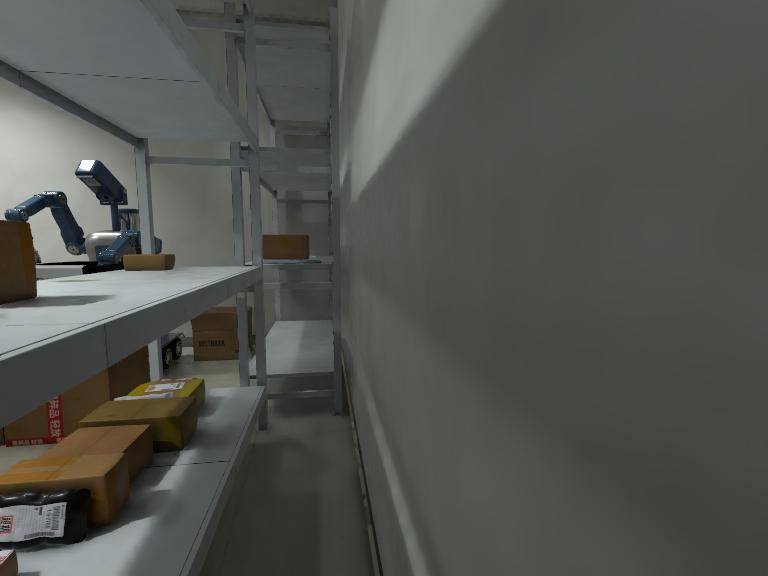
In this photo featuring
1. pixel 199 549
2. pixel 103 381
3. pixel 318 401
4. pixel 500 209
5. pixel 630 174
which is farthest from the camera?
pixel 318 401

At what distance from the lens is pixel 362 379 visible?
4.562 feet

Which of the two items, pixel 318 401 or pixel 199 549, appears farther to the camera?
pixel 318 401

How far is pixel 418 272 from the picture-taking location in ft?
1.77

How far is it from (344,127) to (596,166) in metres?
2.29

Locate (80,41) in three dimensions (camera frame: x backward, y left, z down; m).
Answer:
(-0.845, 0.664, -0.539)

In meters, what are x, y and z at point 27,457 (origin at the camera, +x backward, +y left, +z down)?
(-1.600, 1.476, 0.702)

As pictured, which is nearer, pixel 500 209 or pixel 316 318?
pixel 500 209

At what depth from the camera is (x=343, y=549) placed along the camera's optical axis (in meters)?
1.12

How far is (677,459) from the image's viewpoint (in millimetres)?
145

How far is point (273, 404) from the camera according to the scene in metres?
2.13

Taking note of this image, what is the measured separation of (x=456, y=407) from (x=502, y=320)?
0.469ft

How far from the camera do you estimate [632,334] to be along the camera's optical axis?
16.5cm

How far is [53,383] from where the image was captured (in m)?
0.40

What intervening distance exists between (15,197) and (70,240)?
1.15 m

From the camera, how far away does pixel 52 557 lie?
0.82 m

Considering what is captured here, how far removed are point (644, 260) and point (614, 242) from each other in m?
0.02

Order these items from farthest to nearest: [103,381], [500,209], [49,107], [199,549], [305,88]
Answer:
[49,107], [305,88], [103,381], [199,549], [500,209]

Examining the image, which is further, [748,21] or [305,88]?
[305,88]

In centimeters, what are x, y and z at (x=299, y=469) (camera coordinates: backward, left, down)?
(-151.9, 33.2, 71.3)

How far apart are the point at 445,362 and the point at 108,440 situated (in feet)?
3.70

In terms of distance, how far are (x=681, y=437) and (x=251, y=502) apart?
147.5cm

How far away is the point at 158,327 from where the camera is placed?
65.7 centimetres
